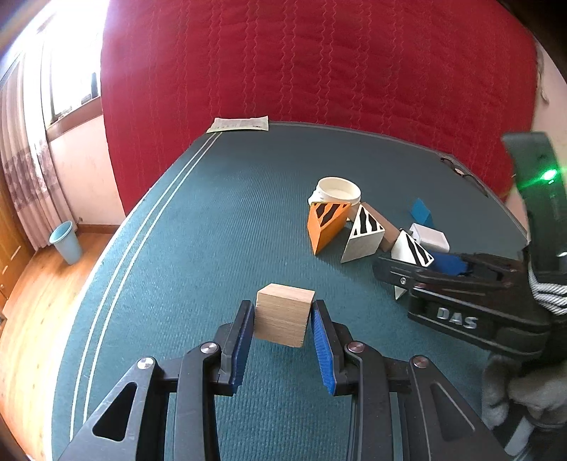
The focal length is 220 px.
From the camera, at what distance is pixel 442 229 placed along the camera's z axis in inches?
9.55

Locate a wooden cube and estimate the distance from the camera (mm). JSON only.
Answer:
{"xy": [284, 317], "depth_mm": 117}

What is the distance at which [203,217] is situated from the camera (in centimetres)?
22.3

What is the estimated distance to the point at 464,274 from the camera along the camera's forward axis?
13.9cm

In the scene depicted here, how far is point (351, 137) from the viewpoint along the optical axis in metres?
0.47

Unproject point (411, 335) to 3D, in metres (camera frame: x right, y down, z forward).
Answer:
(0.099, 0.067, 0.142)

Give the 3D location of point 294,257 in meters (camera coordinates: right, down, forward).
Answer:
(0.008, 0.006, 0.192)

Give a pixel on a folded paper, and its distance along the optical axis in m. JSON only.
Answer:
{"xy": [239, 124], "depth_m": 0.467}

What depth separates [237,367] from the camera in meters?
0.08

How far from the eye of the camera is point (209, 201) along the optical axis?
0.801ft

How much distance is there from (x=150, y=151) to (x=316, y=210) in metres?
0.67

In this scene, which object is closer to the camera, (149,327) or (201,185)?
(149,327)

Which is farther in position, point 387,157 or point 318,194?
point 387,157

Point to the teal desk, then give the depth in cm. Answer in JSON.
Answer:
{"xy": [198, 227], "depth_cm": 21.2}

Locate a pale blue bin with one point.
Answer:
(67, 241)

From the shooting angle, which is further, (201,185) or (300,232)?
(201,185)

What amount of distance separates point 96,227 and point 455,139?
2.14 meters

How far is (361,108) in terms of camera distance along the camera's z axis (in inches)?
19.74

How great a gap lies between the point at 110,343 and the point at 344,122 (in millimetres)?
674

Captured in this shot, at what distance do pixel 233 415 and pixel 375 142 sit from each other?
57.7cm

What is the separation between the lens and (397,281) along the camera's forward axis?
0.475 feet

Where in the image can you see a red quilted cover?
(319, 60)
